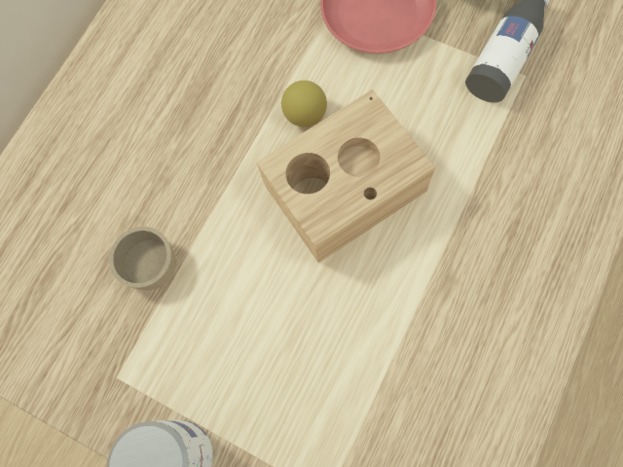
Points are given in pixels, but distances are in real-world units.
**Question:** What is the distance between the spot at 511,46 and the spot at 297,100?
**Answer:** ~26cm

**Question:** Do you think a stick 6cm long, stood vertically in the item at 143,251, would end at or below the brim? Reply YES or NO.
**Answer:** NO

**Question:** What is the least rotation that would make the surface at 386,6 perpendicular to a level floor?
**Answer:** ~90°

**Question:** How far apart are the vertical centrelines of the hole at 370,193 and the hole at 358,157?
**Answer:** ~4cm

